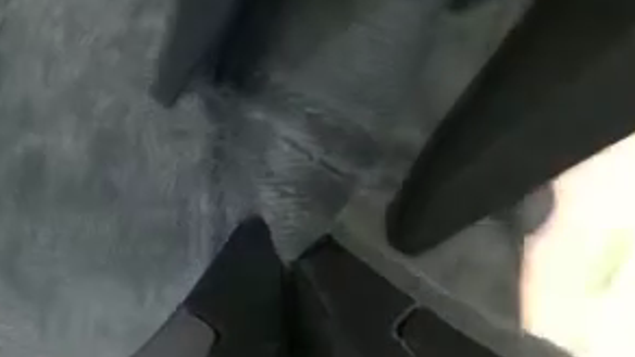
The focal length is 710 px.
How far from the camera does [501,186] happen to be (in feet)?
0.320

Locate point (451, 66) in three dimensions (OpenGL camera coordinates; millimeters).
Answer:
(18, 16, -100)

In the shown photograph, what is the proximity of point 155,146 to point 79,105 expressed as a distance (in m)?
0.014

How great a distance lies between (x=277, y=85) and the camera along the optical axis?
9.8 centimetres

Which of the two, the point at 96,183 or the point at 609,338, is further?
the point at 609,338

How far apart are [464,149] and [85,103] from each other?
0.056 m

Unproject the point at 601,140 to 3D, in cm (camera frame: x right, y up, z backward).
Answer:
(3.5, 0.5, -9.4)

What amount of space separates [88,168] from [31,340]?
41 mm

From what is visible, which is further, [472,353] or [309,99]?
[309,99]

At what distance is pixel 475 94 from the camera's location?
10.1cm

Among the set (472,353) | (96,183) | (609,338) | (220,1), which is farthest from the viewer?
(609,338)

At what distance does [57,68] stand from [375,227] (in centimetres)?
5.4

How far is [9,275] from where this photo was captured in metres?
0.118

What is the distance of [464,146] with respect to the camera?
0.098 m

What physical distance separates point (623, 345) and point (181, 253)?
0.347 metres

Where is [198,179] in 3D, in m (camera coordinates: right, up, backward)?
(-0.018, 0.000, -0.107)

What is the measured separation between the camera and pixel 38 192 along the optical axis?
111mm

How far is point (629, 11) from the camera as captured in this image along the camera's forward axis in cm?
8.8

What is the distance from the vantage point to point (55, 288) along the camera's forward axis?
0.391 ft

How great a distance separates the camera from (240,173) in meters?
0.103

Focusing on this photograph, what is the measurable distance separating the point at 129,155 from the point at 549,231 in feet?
1.094

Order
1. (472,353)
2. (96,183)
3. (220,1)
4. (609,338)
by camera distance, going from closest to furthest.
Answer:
1. (472,353)
2. (220,1)
3. (96,183)
4. (609,338)

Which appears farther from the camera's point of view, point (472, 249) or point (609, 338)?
point (609, 338)
